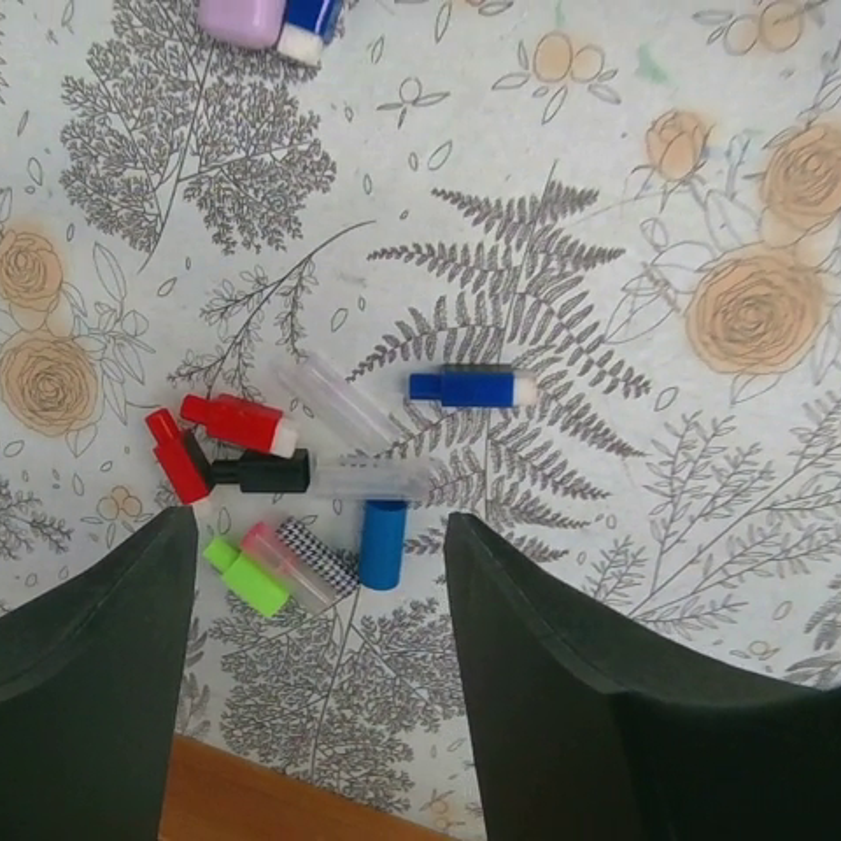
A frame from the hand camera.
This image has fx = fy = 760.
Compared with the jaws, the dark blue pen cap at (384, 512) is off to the right.
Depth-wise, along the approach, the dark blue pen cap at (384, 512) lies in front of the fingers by 6.1cm.
